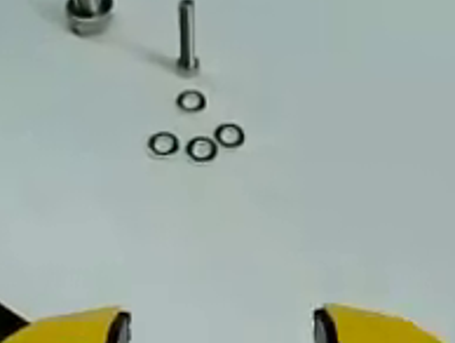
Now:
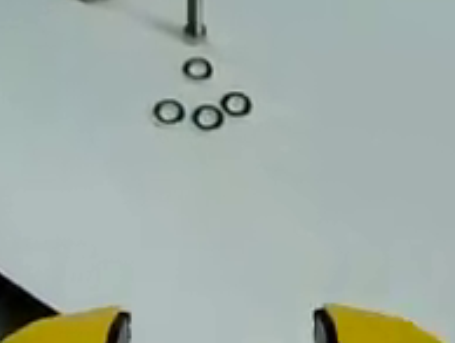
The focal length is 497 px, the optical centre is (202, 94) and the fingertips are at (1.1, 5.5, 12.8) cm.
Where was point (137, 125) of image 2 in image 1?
[131, 158]
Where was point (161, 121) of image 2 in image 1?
[156, 152]
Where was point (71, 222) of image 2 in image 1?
[68, 252]
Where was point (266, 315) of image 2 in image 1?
[261, 334]
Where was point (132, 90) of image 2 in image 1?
[126, 123]
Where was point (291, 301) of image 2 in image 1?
[287, 323]
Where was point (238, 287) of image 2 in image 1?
[233, 311]
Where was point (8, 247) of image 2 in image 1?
[6, 277]
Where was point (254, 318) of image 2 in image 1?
[250, 338]
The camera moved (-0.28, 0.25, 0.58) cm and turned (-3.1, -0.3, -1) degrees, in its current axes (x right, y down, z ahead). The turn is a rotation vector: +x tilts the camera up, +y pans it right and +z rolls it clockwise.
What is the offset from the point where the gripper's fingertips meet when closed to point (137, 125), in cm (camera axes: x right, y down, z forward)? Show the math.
Match in image 1: (131, 158)
Lens distortion: small
With the camera's turn undone = (131, 158) rotated by (3.1, 0.3, 1) degrees = (133, 130)
Parallax in y = 130 - 125 = 5 px, too small to triangulate
Depth ≈ 29.5 cm
Right of the camera = (x - centre x) × depth / focal length = (137 - 202) × 29.5 / 497 = -3.9 cm
Down from the camera = (y - centre y) × depth / focal length = (125 - 94) × 29.5 / 497 = 1.8 cm
From the fingertips = (right, down, depth) - fingertips = (-3.9, 1.8, 29.5) - (1.1, 5.5, 12.8) = (-5.0, -3.7, 16.7) cm
Between the fingers? no
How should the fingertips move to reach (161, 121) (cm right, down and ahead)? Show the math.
Match in image 1: (156, 152)
Lens distortion: small
With the camera's turn undone = (156, 152) rotated by (3.1, 0.3, 1) degrees = (158, 124)
Parallax in x = 158 - 161 = -3 px, too small to triangulate
Depth ≈ 29.6 cm
Right of the camera = (x - centre x) × depth / focal length = (161 - 202) × 29.6 / 497 = -2.4 cm
Down from the camera = (y - centre y) × depth / focal length = (121 - 94) × 29.6 / 497 = 1.6 cm
From the fingertips = (right, down, depth) - fingertips = (-2.4, 1.6, 29.6) - (1.1, 5.5, 12.8) = (-3.5, -3.9, 16.8) cm
Between the fingers? no
